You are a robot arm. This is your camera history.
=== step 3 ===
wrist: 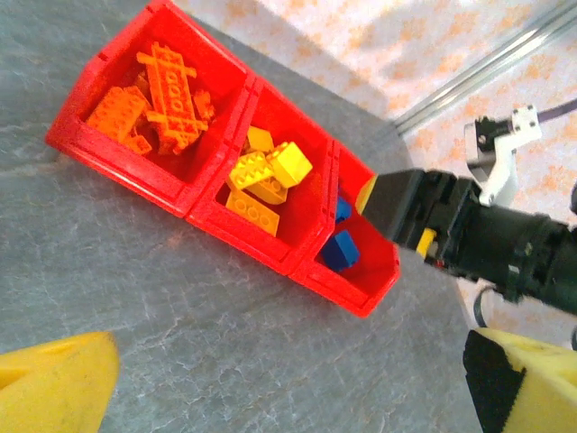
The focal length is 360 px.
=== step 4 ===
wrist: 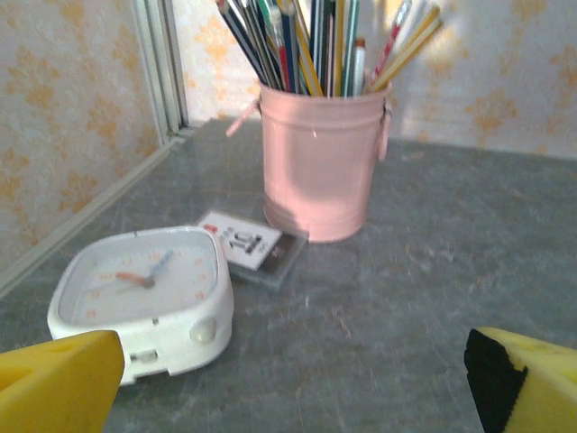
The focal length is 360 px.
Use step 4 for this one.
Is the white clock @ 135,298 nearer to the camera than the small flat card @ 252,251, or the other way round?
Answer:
The white clock.
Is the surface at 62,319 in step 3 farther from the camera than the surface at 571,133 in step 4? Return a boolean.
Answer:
False
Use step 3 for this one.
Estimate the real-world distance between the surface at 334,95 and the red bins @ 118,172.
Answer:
~50.4 centimetres.
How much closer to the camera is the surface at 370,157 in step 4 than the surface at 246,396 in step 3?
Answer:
5.2 centimetres.
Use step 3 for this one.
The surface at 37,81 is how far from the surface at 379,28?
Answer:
~53.0 centimetres.
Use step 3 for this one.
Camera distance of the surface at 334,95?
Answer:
~68.5 centimetres.
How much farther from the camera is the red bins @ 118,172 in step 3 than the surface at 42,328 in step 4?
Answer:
6.5 centimetres.
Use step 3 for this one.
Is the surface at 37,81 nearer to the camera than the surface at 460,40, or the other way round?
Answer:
The surface at 37,81.
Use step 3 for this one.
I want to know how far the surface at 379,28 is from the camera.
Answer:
~61.1 centimetres.
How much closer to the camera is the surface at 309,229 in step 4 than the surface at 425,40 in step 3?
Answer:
37.0 centimetres.
